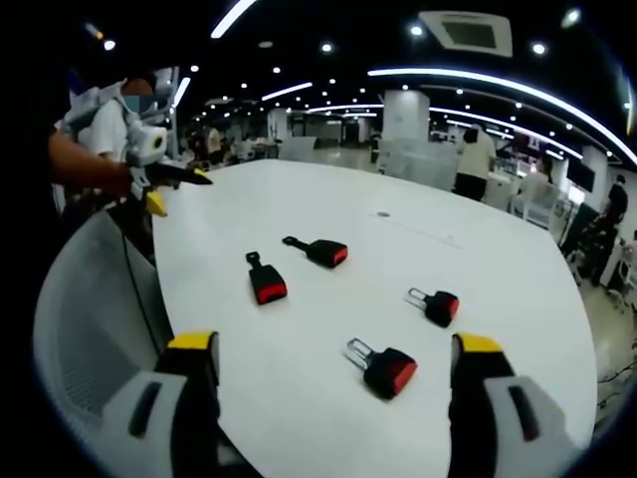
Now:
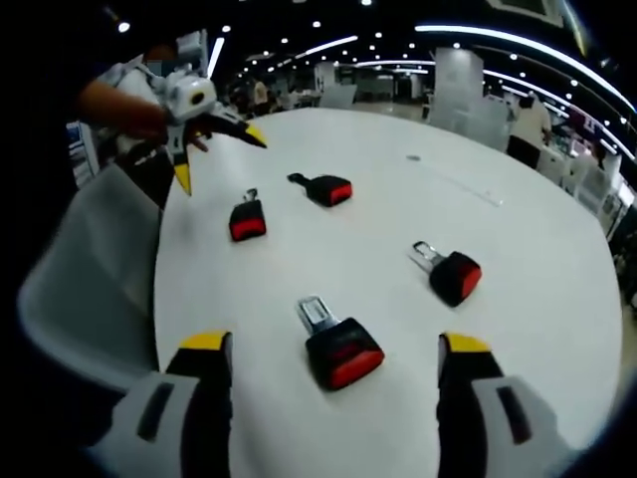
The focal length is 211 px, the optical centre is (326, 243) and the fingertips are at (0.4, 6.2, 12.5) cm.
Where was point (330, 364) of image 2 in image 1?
[388, 379]
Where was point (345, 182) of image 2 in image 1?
[342, 246]
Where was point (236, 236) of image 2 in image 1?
[261, 300]
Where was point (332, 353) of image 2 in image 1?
[388, 371]
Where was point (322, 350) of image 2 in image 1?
[380, 371]
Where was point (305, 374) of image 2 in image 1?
[366, 393]
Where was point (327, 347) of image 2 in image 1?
[383, 368]
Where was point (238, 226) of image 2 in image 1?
[263, 291]
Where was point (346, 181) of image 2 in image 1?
[343, 245]
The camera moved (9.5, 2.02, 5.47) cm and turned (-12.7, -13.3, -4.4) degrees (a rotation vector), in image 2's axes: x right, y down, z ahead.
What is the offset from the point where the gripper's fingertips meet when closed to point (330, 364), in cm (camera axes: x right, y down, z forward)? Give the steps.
In image 1: (388, 379)
Lens distortion: too large to triangulate
Depth by eye ≈ 13.0 cm
Right of the camera ≈ 0.2 cm
Down from the camera ≈ 8.4 cm
Offset = (right, down, depth) − fingertips = (0.2, 8.4, 13.0) − (0.4, 6.2, 12.5) = (-0.2, 2.2, 0.5) cm
Between the fingers? no
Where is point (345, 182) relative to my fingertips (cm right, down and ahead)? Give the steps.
In image 1: (342, 246)
Lens distortion: small
Without the rotation = (342, 246) rotated by (12.7, 13.3, 4.4) degrees = (396, 201)
Disparity in x = 396 − 345 = 51 px
Pixels from centre = 396 − 326 = 70 px
Depth = (focal length × move right − pixels from centre × move ahead) / disparity = (211 × 9.5 − 70 × 5.47) / 51 = (2004.5 − 382.9) / 51 = 1621.6 / 51 = 31.8 cm
Right of the camera ≈ 2.9 cm
Down from the camera ≈ -9.6 cm
Offset = (right, down, depth) − fingertips = (2.9, -9.6, 31.8) − (0.4, 6.2, 12.5) = (2.5, -15.8, 19.3) cm
Between the fingers? no
